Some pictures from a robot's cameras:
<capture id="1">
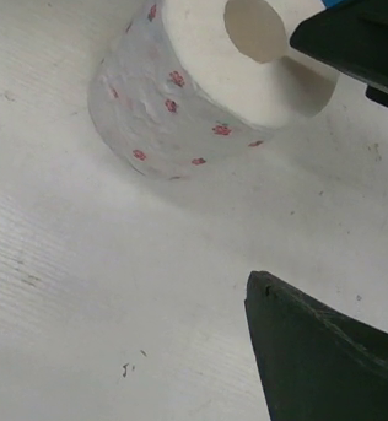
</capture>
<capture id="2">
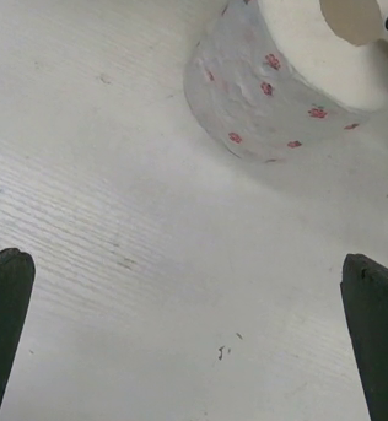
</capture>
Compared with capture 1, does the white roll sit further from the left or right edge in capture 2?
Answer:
left
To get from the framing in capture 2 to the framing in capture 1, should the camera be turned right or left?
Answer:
right
